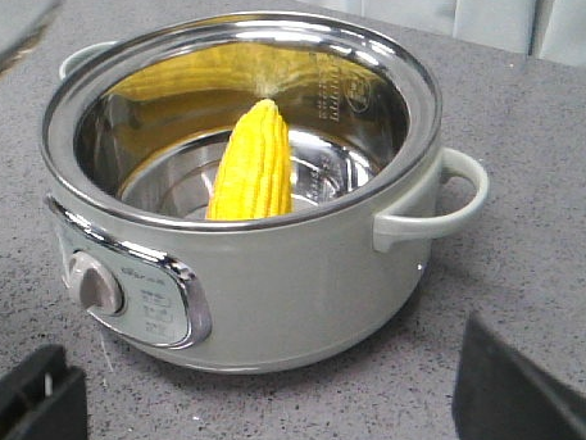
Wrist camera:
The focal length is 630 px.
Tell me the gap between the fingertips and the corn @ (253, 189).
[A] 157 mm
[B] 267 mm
B
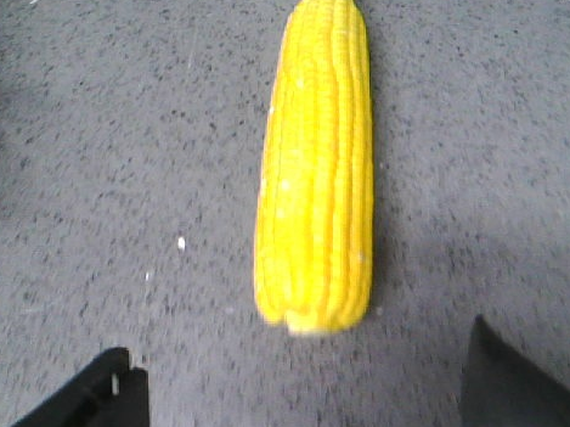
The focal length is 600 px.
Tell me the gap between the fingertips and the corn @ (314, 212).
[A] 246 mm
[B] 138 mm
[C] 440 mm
B
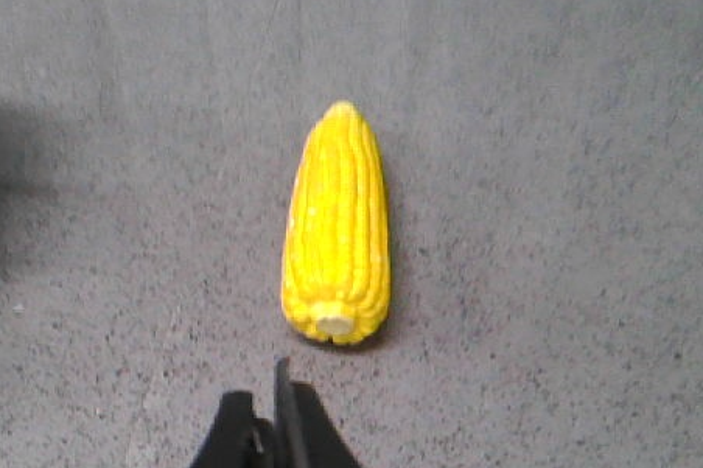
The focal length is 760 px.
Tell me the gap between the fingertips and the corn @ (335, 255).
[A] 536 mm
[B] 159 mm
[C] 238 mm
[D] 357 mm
C
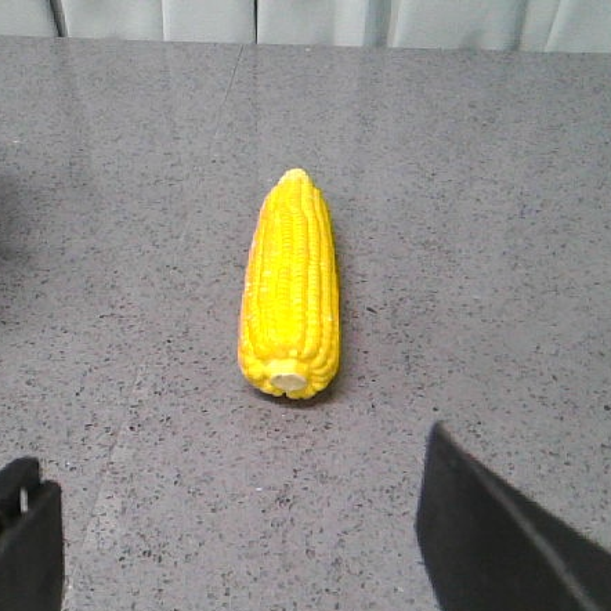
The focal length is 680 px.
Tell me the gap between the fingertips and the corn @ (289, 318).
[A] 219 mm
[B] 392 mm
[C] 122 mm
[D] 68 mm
A
